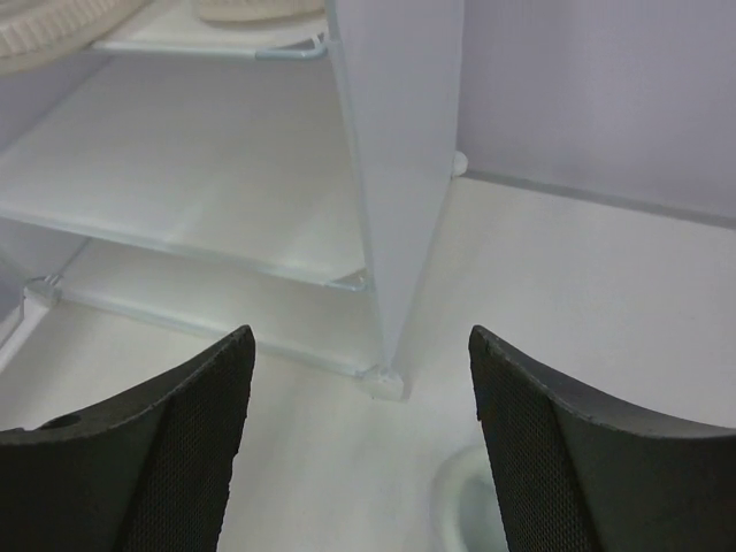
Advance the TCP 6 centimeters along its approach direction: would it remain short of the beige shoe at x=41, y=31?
Yes

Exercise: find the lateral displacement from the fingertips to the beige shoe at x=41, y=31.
Approximately 12.9 centimeters left.

